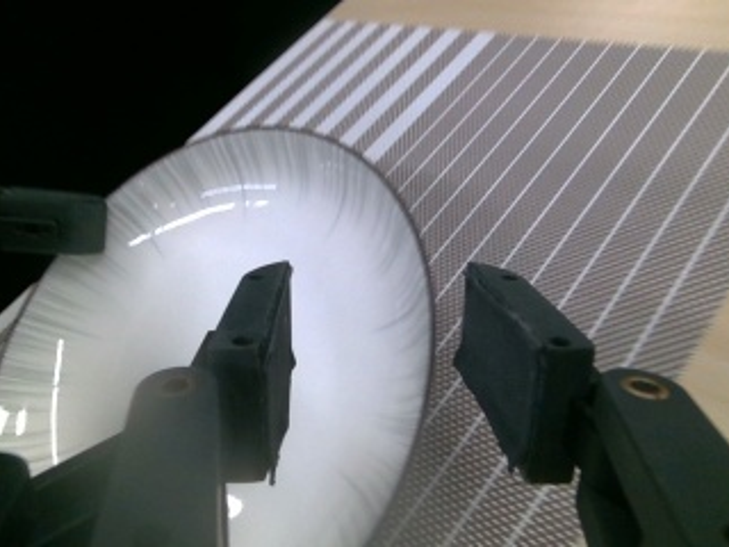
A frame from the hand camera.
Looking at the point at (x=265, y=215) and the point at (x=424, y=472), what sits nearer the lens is the point at (x=424, y=472).
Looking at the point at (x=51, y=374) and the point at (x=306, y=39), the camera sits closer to the point at (x=51, y=374).
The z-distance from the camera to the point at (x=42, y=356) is 8.1 inches.
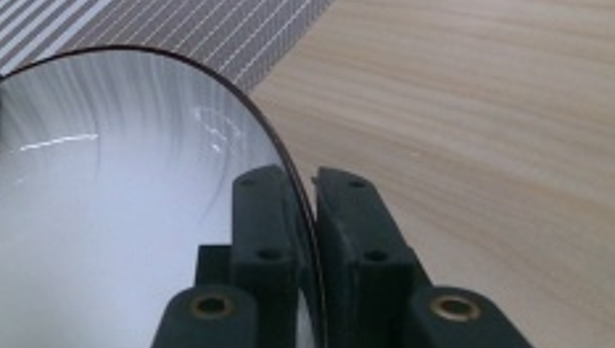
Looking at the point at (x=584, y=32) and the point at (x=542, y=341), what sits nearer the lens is the point at (x=542, y=341).
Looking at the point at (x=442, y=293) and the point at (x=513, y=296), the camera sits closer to the point at (x=442, y=293).
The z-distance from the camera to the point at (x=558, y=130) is 7.3 inches.
